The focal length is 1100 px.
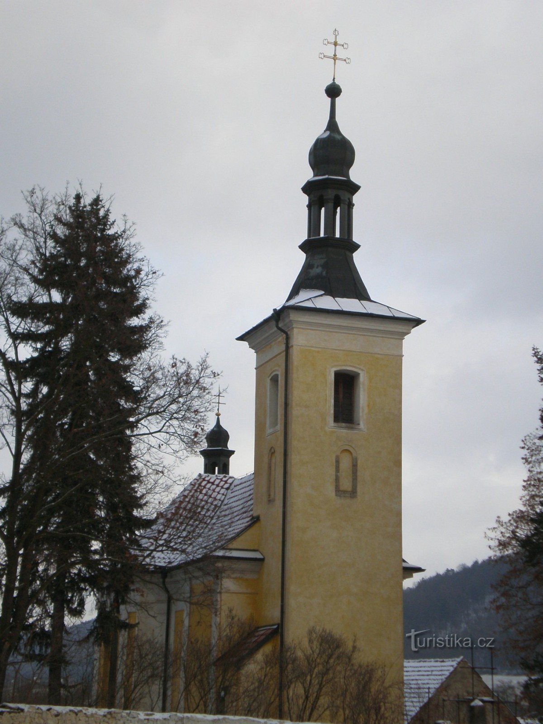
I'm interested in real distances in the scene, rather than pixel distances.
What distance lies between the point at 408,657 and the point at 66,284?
1572 inches

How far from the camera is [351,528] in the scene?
999 inches

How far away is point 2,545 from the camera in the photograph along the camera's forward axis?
17.2 m

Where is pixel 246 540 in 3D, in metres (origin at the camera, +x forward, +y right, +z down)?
(26.86, -0.60, 4.34)

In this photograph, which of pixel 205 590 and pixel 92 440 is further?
pixel 205 590

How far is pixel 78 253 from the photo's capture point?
62.1 feet

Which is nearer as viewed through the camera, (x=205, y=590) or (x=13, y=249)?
(x=13, y=249)

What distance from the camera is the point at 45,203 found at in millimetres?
18969

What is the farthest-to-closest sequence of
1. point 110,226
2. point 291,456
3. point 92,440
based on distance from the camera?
point 291,456 > point 110,226 > point 92,440

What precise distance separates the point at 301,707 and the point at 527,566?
580cm

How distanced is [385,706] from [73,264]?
10001mm

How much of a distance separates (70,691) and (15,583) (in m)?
2.99

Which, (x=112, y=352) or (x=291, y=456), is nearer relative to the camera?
(x=112, y=352)

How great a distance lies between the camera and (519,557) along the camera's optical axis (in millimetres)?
24766

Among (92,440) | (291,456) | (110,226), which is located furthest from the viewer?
(291,456)

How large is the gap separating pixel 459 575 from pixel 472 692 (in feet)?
76.7

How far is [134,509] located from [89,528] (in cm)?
86

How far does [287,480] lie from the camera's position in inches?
1005

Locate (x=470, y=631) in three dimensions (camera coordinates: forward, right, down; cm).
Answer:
(5100, 922, 1248)

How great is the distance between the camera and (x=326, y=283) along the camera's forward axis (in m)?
27.4

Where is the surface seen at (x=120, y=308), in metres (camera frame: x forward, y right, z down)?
(18.78, -2.58, -0.91)

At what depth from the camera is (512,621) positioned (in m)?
24.8

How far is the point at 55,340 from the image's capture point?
18766 millimetres
